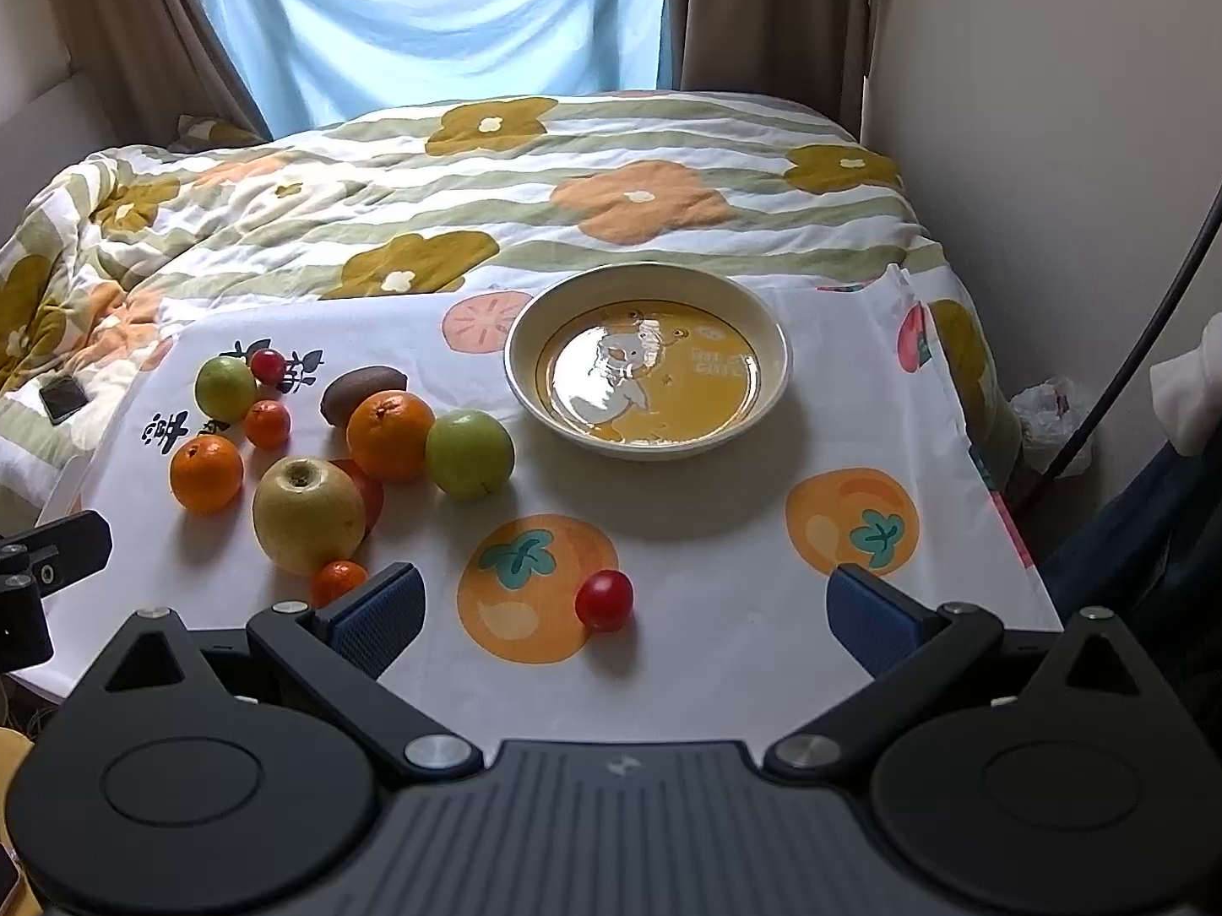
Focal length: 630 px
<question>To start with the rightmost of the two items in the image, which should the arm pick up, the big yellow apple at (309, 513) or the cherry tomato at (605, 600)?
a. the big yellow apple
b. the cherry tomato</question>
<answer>b.</answer>
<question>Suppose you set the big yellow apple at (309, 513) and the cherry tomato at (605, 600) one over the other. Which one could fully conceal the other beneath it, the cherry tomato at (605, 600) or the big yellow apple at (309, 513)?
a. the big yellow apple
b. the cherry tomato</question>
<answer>a.</answer>
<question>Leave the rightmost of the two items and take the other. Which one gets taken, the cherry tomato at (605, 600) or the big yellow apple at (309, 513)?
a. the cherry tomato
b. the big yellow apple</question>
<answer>b.</answer>
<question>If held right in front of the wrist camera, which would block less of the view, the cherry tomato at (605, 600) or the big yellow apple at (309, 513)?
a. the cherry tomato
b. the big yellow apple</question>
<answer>a.</answer>
